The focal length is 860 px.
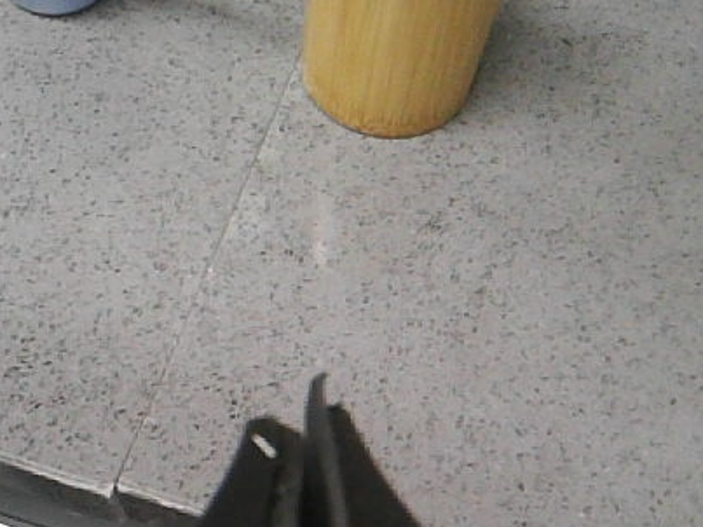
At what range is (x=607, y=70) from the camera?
16.83 inches

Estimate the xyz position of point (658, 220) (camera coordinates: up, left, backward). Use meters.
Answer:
(0.019, -0.131, -0.381)

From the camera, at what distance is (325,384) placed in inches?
12.40

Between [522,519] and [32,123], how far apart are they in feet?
0.858

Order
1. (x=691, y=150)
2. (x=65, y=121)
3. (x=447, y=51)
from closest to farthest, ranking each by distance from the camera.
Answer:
1. (x=447, y=51)
2. (x=65, y=121)
3. (x=691, y=150)

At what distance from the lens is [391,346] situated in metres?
0.336

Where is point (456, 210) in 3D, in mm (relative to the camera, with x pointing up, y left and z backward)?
(23, -45, -373)

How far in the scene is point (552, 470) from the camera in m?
0.316

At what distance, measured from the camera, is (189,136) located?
0.381 meters

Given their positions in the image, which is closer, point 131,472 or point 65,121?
point 131,472

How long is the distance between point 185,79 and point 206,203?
0.238 feet

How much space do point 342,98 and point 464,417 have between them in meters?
0.147

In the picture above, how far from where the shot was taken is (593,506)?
0.311 m

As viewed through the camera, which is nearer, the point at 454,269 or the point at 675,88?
the point at 454,269

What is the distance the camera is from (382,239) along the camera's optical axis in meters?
0.362

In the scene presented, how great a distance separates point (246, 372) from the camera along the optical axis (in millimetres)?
324

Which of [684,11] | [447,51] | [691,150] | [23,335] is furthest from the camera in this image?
[684,11]

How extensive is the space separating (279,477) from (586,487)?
24.5cm

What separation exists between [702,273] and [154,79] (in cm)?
25.4

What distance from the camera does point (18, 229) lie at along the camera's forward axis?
346 mm

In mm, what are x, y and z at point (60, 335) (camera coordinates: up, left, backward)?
(-28, 112, -323)

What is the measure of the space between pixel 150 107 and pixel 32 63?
0.205 ft

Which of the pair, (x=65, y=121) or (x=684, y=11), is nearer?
(x=65, y=121)
